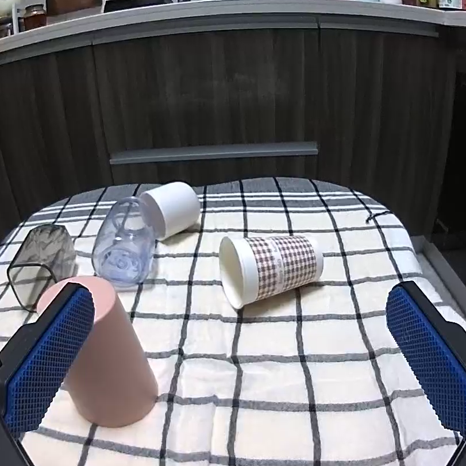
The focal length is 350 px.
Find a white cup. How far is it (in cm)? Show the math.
Position in the image: (172, 205)
Endpoints: (161, 186), (181, 231)
Size in pixels = √((181 - 161)² + (231 - 186)²) = 49 px
Physical size ≈ 6.5 cm
Depth = focal length × physical size / size in pixels = 350 × 6.5 / 49 = 46.4 cm
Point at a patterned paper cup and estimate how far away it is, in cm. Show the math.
Position in the image: (258, 267)
Endpoints: (270, 236), (271, 295)
Size in pixels = √((271 - 270)² + (295 - 236)²) = 59 px
Physical size ≈ 5.8 cm
Depth = focal length × physical size / size in pixels = 350 × 5.8 / 59 = 34.4 cm
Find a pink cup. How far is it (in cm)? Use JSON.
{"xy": [111, 384], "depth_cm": 20.3}
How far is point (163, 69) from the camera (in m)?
0.871
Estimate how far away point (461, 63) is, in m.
0.784
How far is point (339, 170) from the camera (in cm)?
99.7
